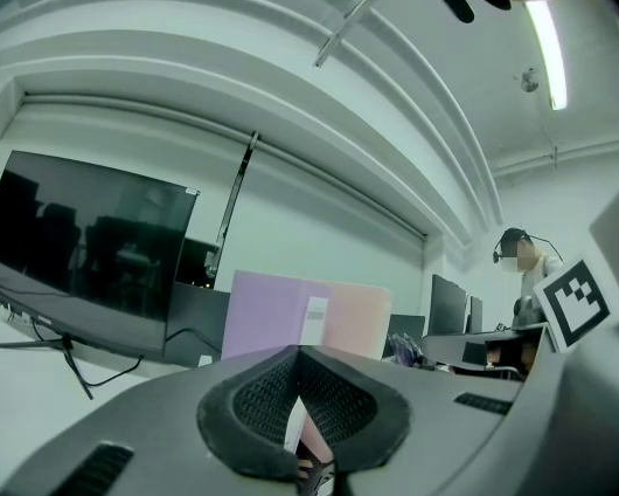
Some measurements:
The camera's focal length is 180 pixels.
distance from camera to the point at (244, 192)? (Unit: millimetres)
Approximately 801 mm.
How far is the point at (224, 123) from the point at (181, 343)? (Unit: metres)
I get 0.976 m.
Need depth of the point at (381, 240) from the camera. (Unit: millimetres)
Looks like 1282 mm.
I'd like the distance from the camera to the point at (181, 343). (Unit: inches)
14.5 in from the camera.
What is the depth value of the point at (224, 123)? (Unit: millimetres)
I'd say 740 mm.
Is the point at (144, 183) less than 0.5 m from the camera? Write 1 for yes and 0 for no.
1
